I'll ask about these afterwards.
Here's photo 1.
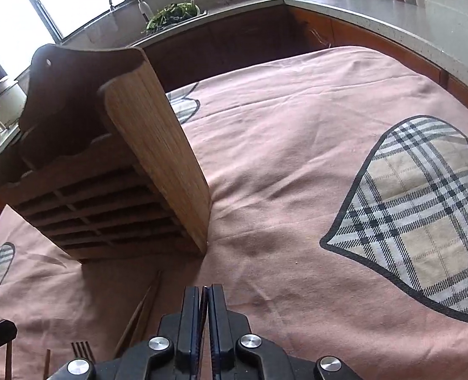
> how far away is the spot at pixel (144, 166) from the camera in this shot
Somewhere near 129 millimetres.
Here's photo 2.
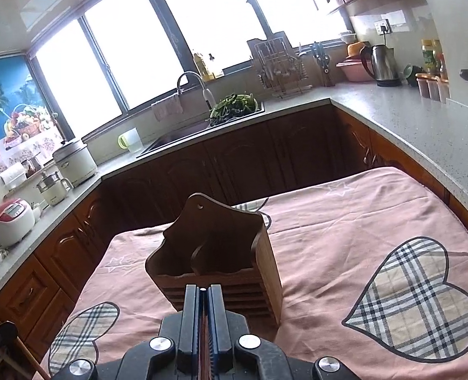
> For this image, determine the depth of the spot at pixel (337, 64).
1445 millimetres.
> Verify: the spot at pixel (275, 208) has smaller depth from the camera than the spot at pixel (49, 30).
yes
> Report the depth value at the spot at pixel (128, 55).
Close to 1842 millimetres.
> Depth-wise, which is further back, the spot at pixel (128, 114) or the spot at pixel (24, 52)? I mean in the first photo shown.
The spot at pixel (24, 52) is further.
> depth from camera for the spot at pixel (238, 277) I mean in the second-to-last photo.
Around 170 millimetres.
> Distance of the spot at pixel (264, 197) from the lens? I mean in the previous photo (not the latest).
Around 215 millimetres.
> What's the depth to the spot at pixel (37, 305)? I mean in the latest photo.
The depth is 819 millimetres.
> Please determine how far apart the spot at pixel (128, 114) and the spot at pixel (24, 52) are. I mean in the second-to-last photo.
That's roughly 2369 millimetres.
